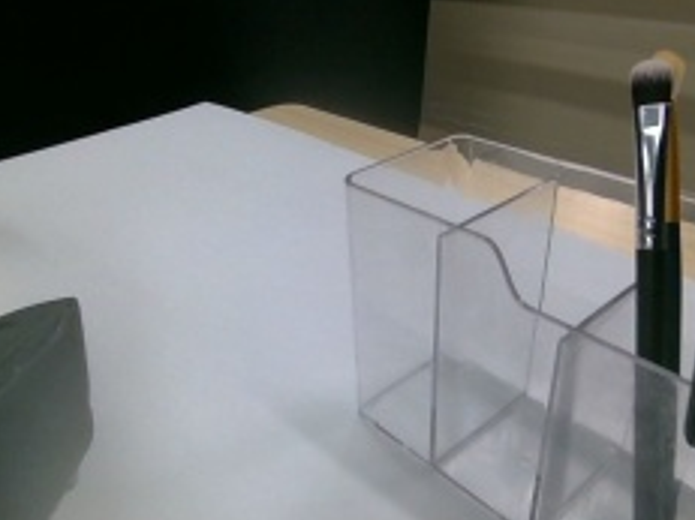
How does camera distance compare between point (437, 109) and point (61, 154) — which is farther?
point (437, 109)

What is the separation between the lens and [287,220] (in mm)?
412

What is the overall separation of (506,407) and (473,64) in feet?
5.30

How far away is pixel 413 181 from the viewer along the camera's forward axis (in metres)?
0.23

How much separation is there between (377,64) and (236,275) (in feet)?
3.47

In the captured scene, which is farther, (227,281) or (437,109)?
(437,109)

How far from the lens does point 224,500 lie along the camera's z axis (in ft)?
0.73

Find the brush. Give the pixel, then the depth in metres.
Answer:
(654, 329), 0.180 metres

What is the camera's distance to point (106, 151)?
1.759ft

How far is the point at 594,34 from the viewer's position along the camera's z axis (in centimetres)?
144.3

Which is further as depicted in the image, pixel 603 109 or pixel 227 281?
pixel 603 109

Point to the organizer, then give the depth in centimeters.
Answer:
[476, 359], 19.1 centimeters

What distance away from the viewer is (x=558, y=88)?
5.087ft

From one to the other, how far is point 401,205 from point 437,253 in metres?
0.02

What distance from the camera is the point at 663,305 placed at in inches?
7.06

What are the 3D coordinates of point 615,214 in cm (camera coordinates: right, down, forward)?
(8.3, -1.4, 20.6)

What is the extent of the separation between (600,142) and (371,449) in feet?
4.75

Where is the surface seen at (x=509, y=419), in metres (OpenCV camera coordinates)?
(0.047, 0.046, 0.189)

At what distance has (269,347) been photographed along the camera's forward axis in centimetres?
29.9
